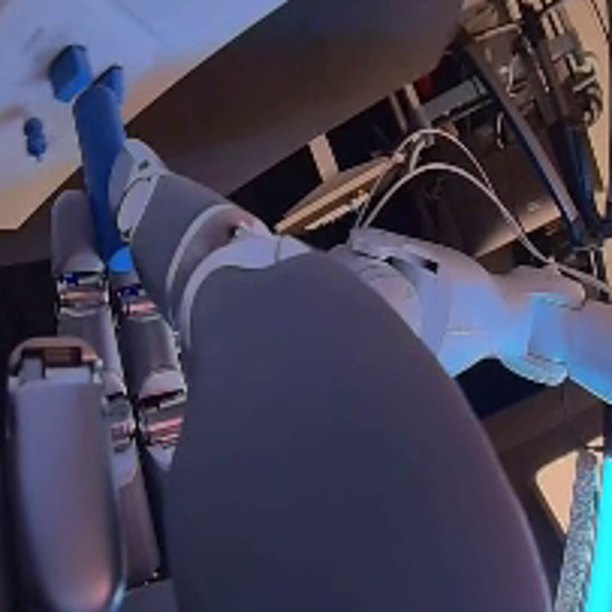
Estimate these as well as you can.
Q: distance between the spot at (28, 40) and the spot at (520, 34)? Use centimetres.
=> ~82.9 centimetres
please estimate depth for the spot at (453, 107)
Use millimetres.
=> ~1289 millimetres
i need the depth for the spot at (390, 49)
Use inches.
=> ~18.9 inches
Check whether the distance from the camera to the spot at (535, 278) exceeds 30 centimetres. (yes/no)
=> yes
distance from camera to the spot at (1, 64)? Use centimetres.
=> ~15.9 centimetres
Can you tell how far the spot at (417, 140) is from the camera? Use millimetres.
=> ~1321 millimetres
